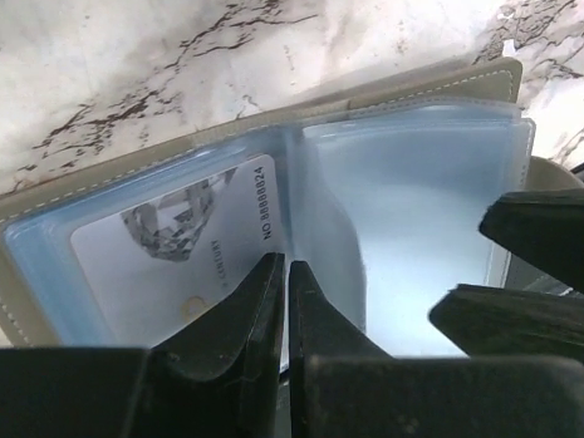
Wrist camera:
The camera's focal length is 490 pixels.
Given the spot at (x=460, y=33) and the spot at (x=112, y=246), return the one closer to the camera. Tell me briefly.
Answer: The spot at (x=112, y=246) is closer to the camera.
Which one is less deep in the scene, the spot at (x=508, y=25) or the spot at (x=104, y=52)? Tell me briefly.
Answer: Looks like the spot at (x=104, y=52).
ok so the spot at (x=171, y=156) and the spot at (x=389, y=260), which one is further away from the camera in this shot
Tell me briefly.
Answer: The spot at (x=389, y=260) is the more distant one.
Need depth of the spot at (x=407, y=175) from the camera. Tell me briefly.
Answer: Looks like 14.3 cm.
Please estimate how far the spot at (x=112, y=246) lies from the spot at (x=389, y=260). Tell me briefly.
Answer: Roughly 8.4 cm.
